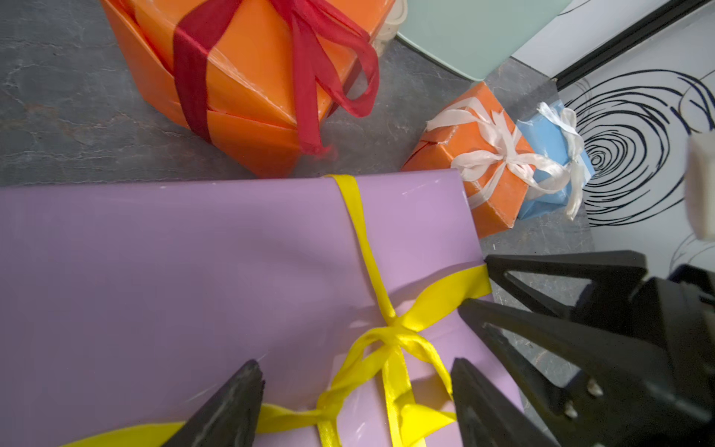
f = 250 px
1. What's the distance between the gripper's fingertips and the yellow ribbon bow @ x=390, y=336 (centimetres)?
approx. 3.0 centimetres
